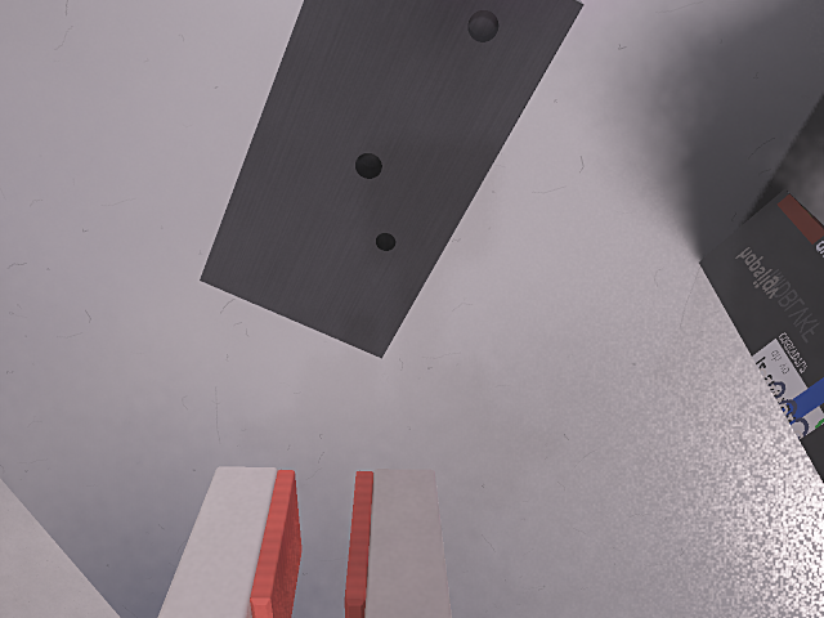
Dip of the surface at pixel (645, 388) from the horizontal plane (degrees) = 0
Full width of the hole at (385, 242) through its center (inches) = 0.3
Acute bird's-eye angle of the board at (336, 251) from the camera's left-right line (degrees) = 64
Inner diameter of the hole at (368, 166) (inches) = 0.4
